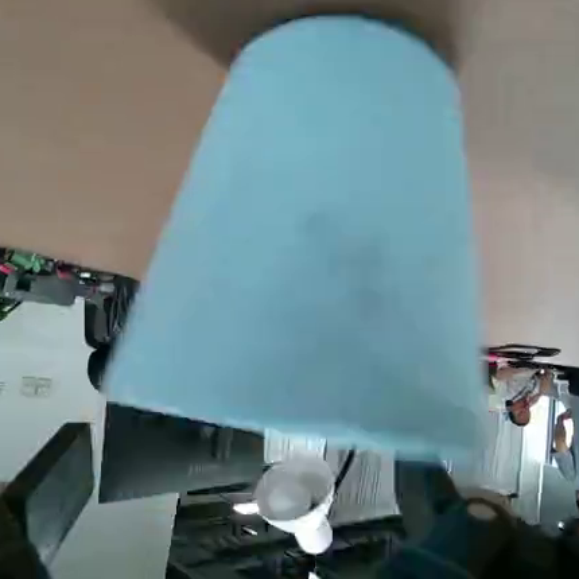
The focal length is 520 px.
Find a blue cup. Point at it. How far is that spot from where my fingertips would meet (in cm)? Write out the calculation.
Where the fingertips would meet: pixel (248, 432), depth ≈ 15.6 cm
Blue cup: pixel (314, 257), depth ≈ 8.3 cm
Forward = object depth − fingertip depth = 8.3 − 15.6 = -7.3 cm
Right of the fingertips ≈ 1.4 cm
Down from the fingertips ≈ -5.2 cm
Straight-line distance = √(forward² + right² + down²) = √((-7.3)² + 1.4² + (-5.2)²) = 9.1 cm
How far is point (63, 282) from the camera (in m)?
0.742
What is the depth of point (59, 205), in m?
0.323
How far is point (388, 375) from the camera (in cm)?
7.7
